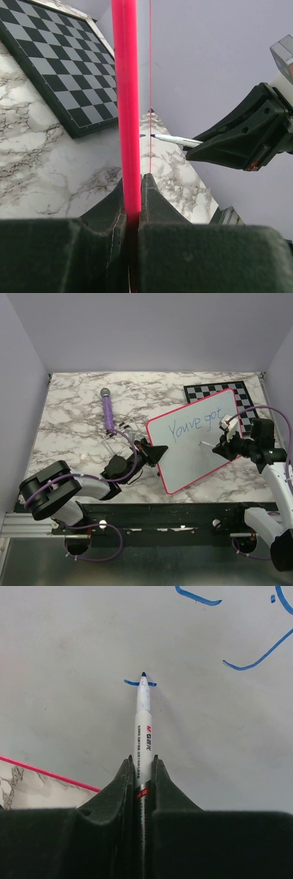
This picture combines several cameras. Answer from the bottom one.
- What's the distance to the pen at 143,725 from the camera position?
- Approximately 14.1 cm.
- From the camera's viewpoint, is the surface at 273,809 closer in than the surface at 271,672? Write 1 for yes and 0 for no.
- 0
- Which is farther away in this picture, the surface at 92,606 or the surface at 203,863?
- That would be the surface at 92,606.
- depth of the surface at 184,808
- Its depth is about 7.6 cm.
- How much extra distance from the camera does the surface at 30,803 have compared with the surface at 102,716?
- by 9.1 cm
